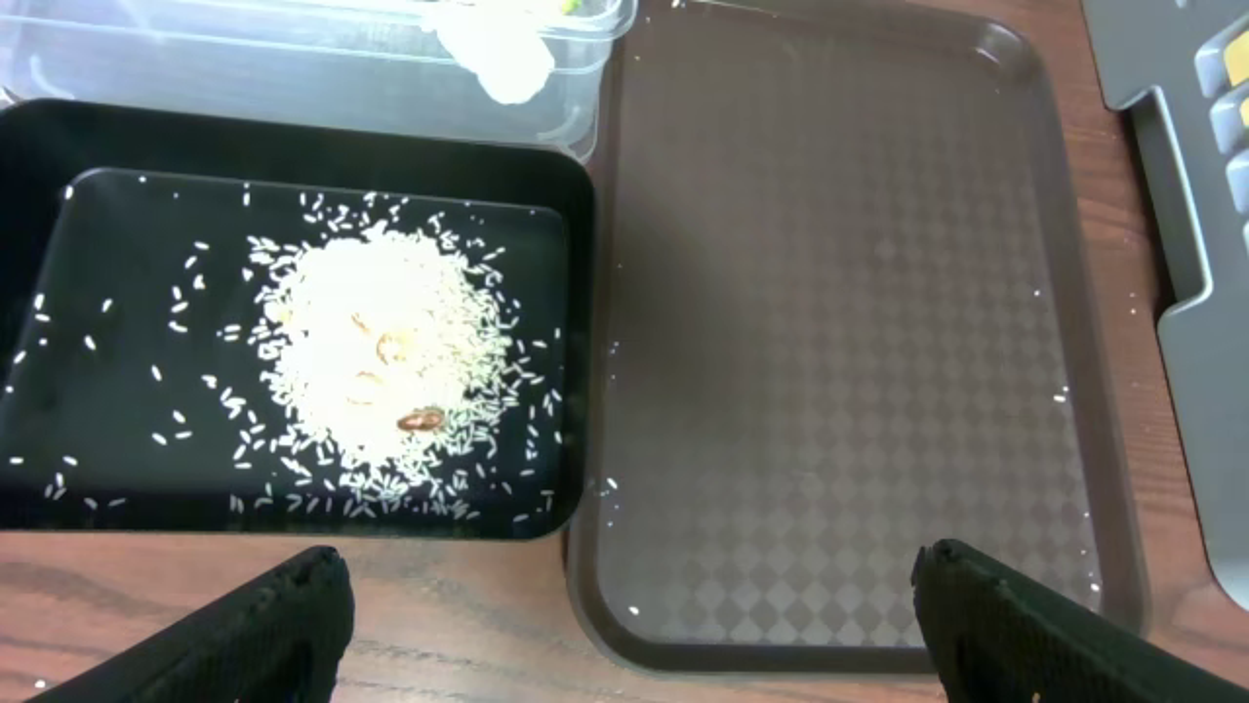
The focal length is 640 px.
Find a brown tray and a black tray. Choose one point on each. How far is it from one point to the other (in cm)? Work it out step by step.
Brown tray: pixel (855, 411), depth: about 34.2 cm
Black tray: pixel (184, 178), depth: about 32.1 cm
Offset across the image: about 37.0 cm
Depth offset = 34.2 - 32.1 = 2.1 cm
Straight-line distance = sqrt(offset across the image^2 + depth offset^2) = sqrt(37.0^2 + 2.1^2) = 37.1 cm
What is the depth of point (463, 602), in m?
0.289
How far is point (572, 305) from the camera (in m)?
0.330
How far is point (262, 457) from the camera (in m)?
0.289
